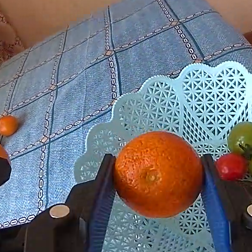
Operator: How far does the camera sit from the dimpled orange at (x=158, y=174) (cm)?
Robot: ~10 centimeters
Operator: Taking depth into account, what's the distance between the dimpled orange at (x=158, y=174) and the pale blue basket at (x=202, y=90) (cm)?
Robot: ~18 centimeters
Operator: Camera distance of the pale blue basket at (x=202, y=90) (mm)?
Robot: ~269 millimeters
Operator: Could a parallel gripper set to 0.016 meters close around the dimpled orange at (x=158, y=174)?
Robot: No
